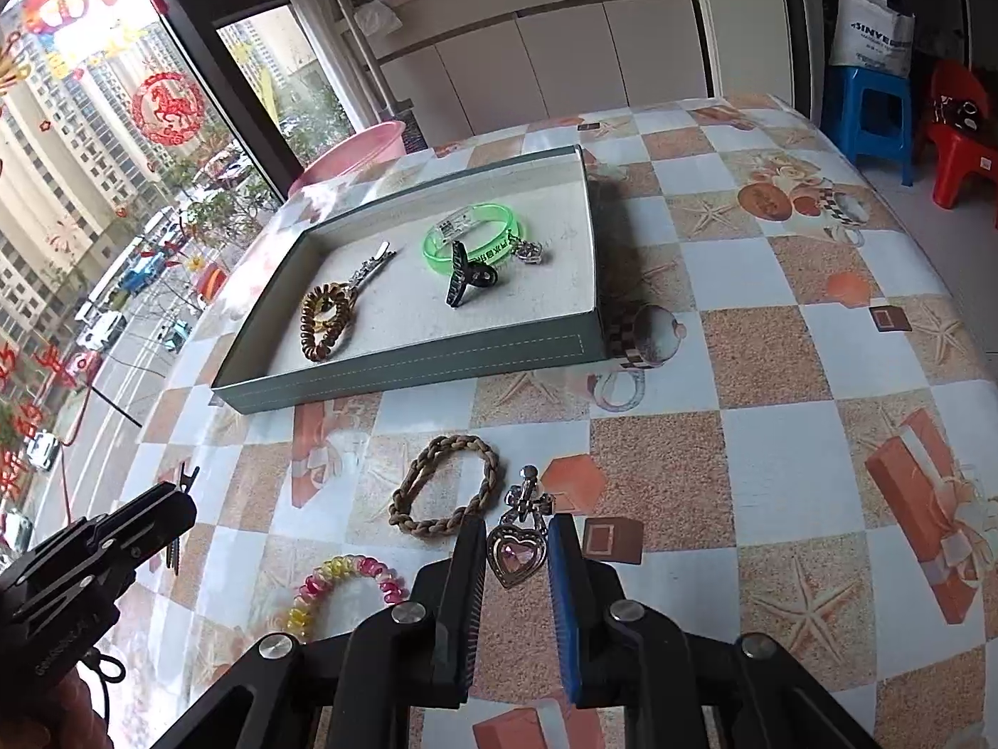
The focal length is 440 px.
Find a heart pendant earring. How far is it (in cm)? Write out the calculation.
Location: (515, 551)
Edges: (501, 583), (540, 493)
Span in pixels = sqrt((540 - 501)**2 + (583 - 493)**2) = 98 px
True span ~ 3.0 cm
Distance = focal length * true span / span in pixels = 440 * 3.0 / 98 = 13.5 cm
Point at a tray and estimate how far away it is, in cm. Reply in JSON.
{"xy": [400, 313], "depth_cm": 29.8}
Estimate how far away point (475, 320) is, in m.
0.27
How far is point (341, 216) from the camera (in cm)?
38.0
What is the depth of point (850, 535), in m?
0.14
